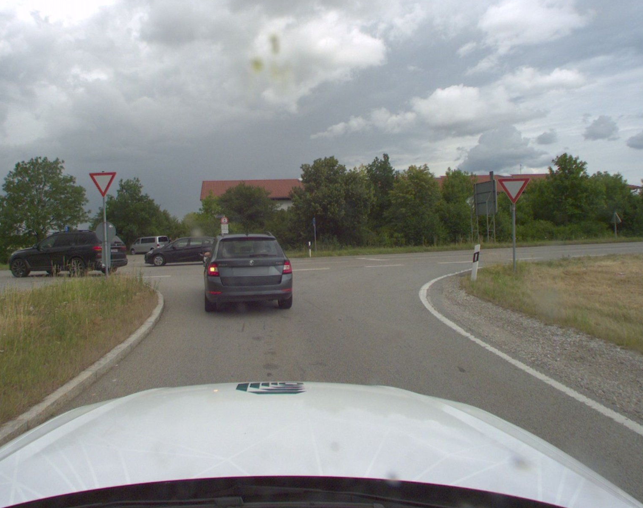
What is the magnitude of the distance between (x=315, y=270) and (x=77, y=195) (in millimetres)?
26328

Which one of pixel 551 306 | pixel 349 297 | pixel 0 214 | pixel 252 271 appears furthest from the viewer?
pixel 0 214

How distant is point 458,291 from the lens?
9.91m

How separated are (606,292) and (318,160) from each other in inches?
1155

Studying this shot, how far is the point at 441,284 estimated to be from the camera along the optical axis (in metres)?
11.0

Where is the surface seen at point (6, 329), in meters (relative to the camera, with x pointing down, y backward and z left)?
(0.98, -4.86, 4.07)

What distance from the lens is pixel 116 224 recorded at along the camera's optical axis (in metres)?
45.0

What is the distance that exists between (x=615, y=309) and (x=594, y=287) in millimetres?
2976

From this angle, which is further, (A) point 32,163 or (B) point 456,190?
(B) point 456,190

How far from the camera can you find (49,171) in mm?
31111

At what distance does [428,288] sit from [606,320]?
12.6 feet

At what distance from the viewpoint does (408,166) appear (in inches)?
1554

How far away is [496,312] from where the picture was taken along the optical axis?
301 inches

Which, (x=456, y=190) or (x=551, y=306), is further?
(x=456, y=190)

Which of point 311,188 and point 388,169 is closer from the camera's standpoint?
point 311,188

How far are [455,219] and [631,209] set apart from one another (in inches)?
686

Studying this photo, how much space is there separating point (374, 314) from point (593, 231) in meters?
41.5

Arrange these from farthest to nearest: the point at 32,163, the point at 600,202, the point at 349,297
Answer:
1. the point at 600,202
2. the point at 32,163
3. the point at 349,297

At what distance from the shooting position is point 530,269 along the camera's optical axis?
1293cm

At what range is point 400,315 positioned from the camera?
7.61 meters

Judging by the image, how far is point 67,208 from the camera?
30.4 m

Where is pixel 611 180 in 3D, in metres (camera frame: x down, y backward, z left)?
(-7.47, -45.57, -28.69)

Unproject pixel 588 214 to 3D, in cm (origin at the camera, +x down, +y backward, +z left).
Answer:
(-391, -4361, -2523)
